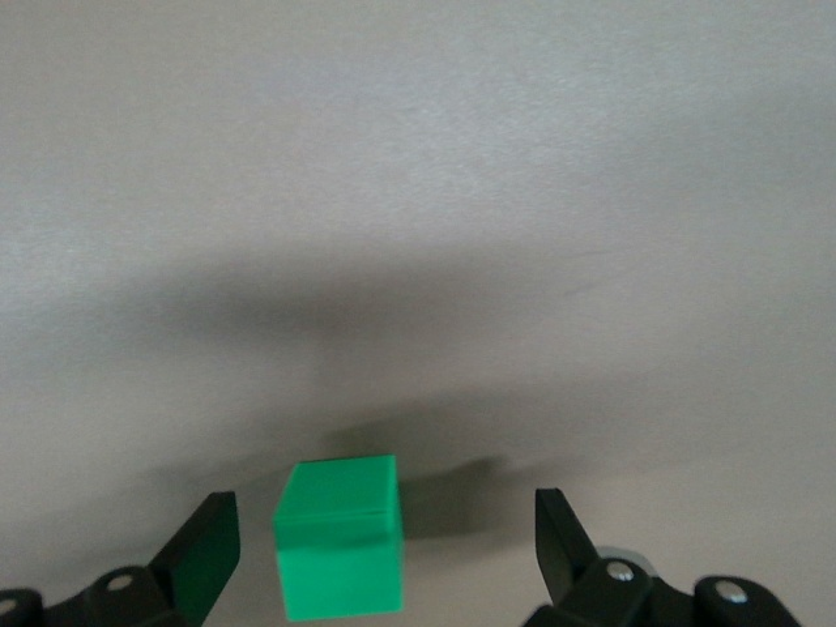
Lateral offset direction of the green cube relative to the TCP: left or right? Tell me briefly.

Left.

